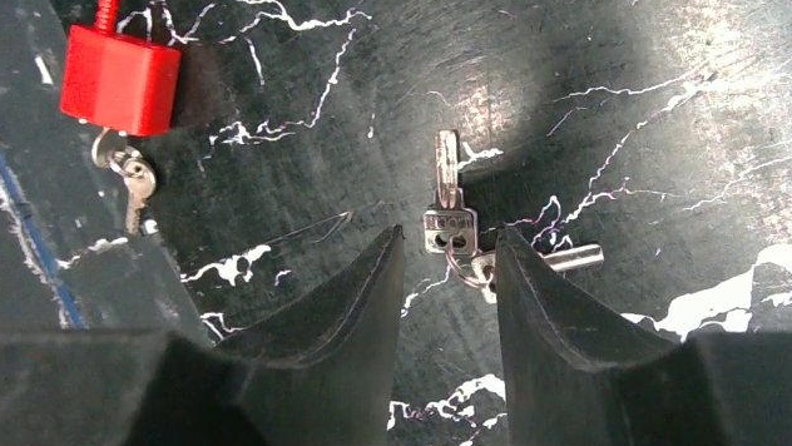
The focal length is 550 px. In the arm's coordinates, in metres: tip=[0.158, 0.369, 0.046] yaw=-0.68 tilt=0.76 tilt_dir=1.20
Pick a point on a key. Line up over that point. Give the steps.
Key: at (451, 229)
Where the gripper would land: (470, 214)
Gap right in the picture ≈ -0.007 m
Gap up in the picture ≈ -0.006 m
Picture right, in the arm's axes = (cos(yaw), sin(yaw)) = (cos(-0.68), sin(-0.68)) = (0.778, -0.629)
Picture up, in the arm's axes = (-sin(yaw), cos(yaw)) = (0.629, 0.778)
Move = gap right × picture right + gap up × picture up = -0.007 × (0.778, -0.629) + (-0.006) × (0.629, 0.778) = (-0.009, 0.000) m
New position = tip + move = (0.158, 0.369) + (-0.009, 0.000) = (0.149, 0.369) m
Distance to move = √((-0.009)² + 0.000²) = 0.009 m
Lined up before the move (within 0.02 m)? 0.009 < 0.02, so yes
